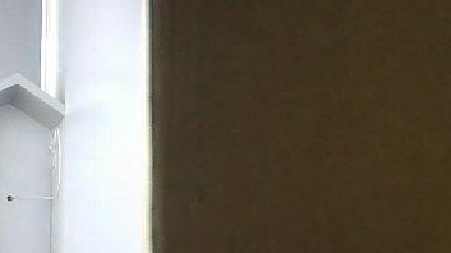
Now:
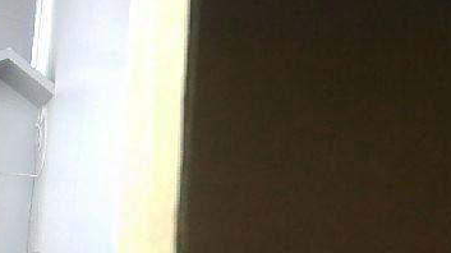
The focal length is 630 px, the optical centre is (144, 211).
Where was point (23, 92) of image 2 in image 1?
[35, 116]
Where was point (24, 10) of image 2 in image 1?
[30, 36]
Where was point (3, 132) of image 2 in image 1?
[17, 157]
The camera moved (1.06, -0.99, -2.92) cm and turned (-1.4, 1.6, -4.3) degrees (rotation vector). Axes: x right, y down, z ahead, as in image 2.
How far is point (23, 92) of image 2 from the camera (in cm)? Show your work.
Match in image 1: (35, 116)
Lens distortion: small
Corrected for the turn = (35, 116) rotated by (1.4, -1.6, 4.3) degrees = (24, 91)
Shift in x = 24 - 23 = 1 px, too small to triangulate
Depth by eye ≈ 531.5 cm
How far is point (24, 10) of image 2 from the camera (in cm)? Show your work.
Match in image 1: (30, 36)
Lens distortion: small
Corrected for the turn = (30, 36) rotated by (1.4, -1.6, 4.3) degrees = (25, 10)
Shift in x = 25 - 24 = 1 px, too small to triangulate
Depth by eye ≈ 527.6 cm
